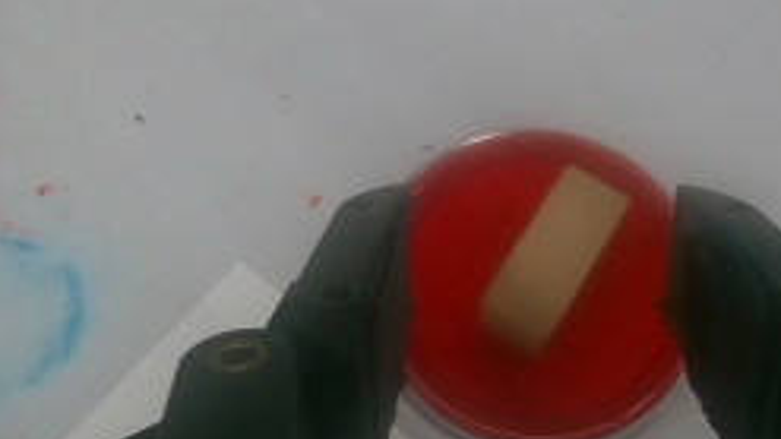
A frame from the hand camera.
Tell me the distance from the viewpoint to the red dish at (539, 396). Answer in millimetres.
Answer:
Roughly 149 mm
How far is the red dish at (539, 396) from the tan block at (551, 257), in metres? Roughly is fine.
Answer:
Roughly 0.03 m
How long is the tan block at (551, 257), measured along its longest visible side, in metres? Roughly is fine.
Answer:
Roughly 0.04 m
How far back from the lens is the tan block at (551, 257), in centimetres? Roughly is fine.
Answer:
Roughly 14 cm
